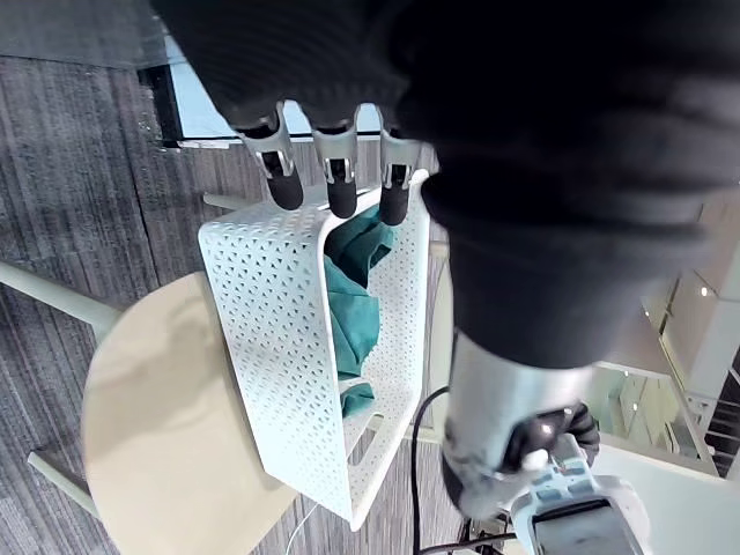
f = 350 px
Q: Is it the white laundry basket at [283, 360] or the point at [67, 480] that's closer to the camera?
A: The white laundry basket at [283, 360].
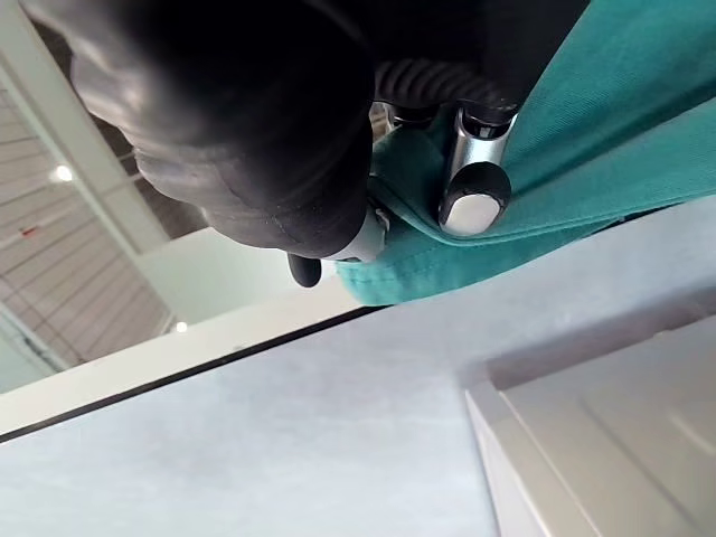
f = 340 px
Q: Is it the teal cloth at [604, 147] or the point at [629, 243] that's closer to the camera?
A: The teal cloth at [604, 147].
